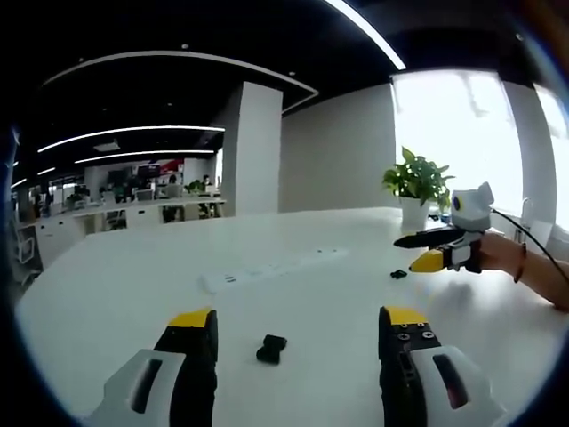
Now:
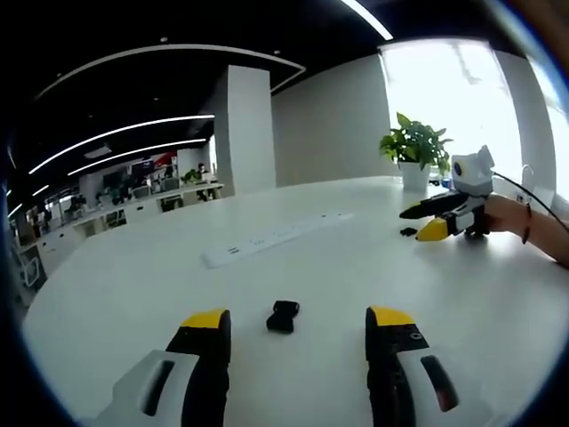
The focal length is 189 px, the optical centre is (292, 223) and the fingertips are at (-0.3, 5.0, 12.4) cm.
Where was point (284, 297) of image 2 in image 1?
[274, 333]
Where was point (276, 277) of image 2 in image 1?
[268, 311]
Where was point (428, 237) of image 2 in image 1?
[422, 268]
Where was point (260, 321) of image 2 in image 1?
[251, 351]
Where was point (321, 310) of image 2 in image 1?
[307, 346]
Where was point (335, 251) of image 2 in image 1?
[327, 289]
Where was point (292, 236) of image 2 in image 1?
[288, 269]
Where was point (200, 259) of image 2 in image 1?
[196, 282]
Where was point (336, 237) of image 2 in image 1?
[330, 274]
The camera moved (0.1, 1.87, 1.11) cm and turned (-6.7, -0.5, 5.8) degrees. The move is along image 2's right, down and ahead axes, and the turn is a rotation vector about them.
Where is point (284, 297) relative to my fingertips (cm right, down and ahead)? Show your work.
Match in image 1: (274, 333)
Lens distortion: too large to triangulate
Depth by eye: about 15.6 cm
Right of the camera: about -0.8 cm
Down from the camera: about 6.5 cm
From the fingertips = (right, down, depth) - fingertips = (-0.8, 6.5, 15.6) - (-0.3, 5.0, 12.4) = (-0.5, 1.5, 3.2) cm
Would the fingertips close on that exact spot? no
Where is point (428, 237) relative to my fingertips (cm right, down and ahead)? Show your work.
Match in image 1: (422, 268)
Lens distortion: too large to triangulate
Depth by eye: about 21.0 cm
Right of the camera: about 18.5 cm
Down from the camera: about 1.8 cm
From the fingertips = (right, down, depth) - fingertips = (18.5, 1.8, 21.0) - (-0.3, 5.0, 12.4) = (18.8, -3.2, 8.6) cm
Would the fingertips close on that exact spot? no
